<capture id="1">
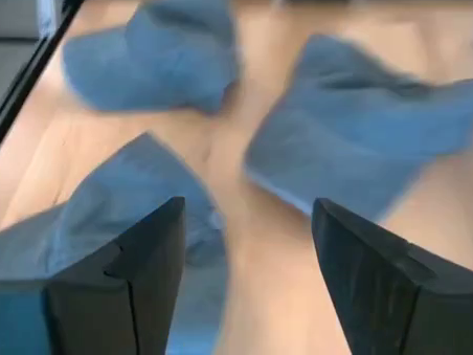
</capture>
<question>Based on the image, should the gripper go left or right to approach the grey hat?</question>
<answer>Left.</answer>
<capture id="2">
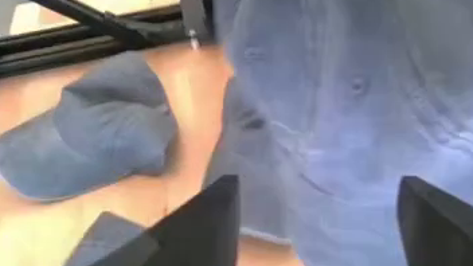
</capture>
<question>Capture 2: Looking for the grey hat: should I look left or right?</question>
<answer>Left.</answer>
